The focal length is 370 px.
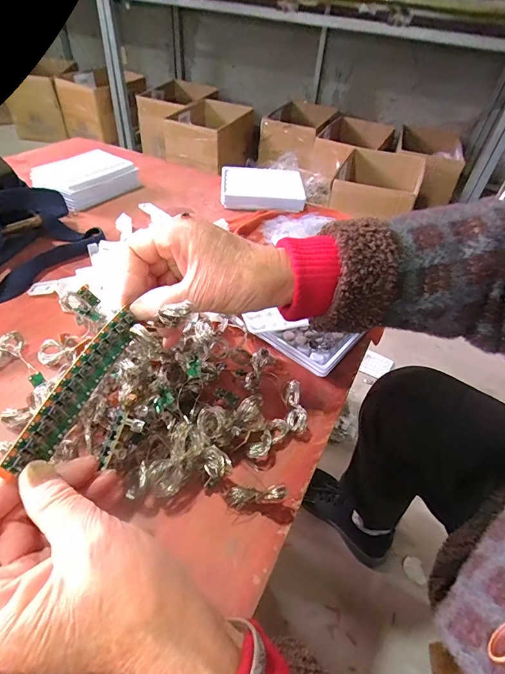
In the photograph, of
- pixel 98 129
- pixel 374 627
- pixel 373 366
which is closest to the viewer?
pixel 374 627

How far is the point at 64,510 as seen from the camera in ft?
0.55

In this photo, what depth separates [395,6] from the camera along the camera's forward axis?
47.13 inches

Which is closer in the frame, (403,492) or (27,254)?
(27,254)

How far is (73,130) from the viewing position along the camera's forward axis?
214.3cm

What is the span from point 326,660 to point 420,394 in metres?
0.50

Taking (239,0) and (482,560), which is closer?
(482,560)

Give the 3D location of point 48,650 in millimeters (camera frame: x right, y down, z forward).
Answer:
(-77, 119, 139)

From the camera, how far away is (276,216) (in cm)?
56.5

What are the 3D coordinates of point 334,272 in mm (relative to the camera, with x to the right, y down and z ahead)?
(58, -45, 257)

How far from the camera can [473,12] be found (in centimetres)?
109.5

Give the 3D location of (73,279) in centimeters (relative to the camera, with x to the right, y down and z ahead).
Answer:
(-19.6, -6.2, 40.1)

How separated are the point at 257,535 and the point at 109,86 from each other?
229.6 cm

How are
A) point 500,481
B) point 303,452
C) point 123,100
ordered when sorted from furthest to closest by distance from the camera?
point 123,100, point 500,481, point 303,452

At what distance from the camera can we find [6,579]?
151 millimetres

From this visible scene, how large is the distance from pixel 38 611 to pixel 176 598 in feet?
0.17

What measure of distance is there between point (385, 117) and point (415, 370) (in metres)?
2.06

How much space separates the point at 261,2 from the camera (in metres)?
1.40

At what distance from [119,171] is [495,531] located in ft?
2.06

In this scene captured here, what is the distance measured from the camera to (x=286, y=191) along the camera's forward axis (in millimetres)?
586

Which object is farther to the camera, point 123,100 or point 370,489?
point 123,100

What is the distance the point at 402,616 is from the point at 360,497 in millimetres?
255

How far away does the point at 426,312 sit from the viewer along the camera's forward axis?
10.89 inches
